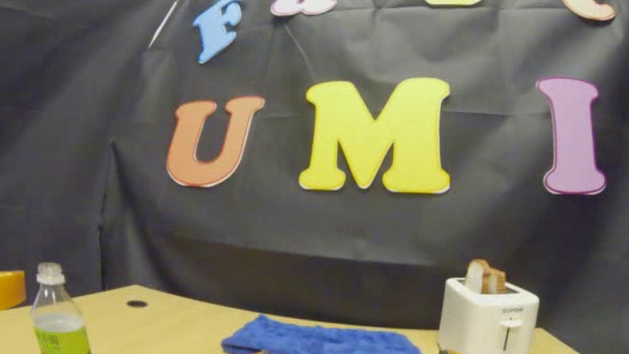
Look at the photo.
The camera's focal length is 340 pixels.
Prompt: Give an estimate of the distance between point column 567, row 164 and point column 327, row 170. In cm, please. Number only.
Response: 56.5

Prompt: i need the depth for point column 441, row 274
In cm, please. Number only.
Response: 65.2

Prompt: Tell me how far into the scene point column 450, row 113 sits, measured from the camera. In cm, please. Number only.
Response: 72.9

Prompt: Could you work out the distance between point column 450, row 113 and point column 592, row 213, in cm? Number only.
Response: 42.7

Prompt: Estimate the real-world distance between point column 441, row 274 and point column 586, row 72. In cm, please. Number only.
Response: 67.7

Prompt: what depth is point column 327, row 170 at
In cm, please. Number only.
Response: 80.3

